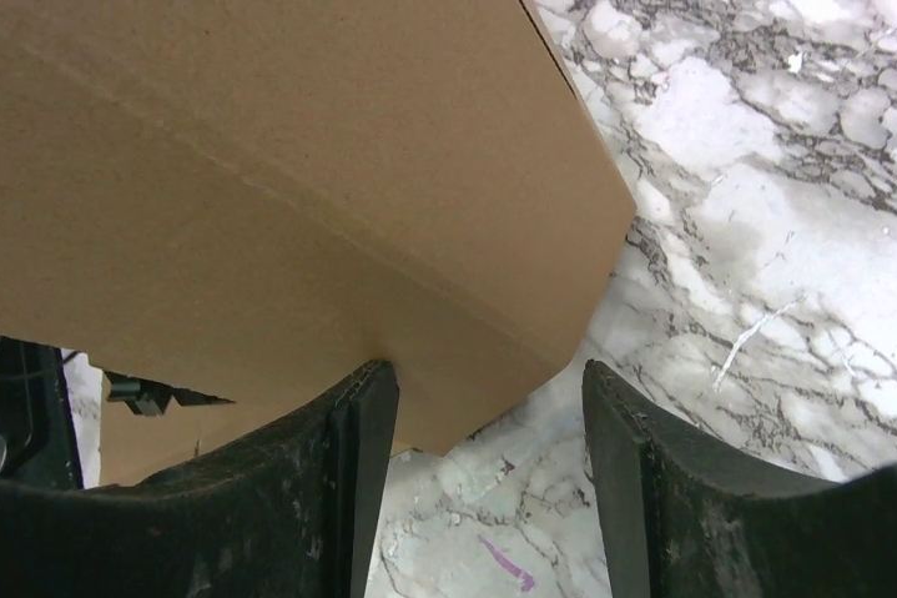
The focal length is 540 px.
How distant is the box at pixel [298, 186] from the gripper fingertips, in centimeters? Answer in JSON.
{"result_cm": 7.4}

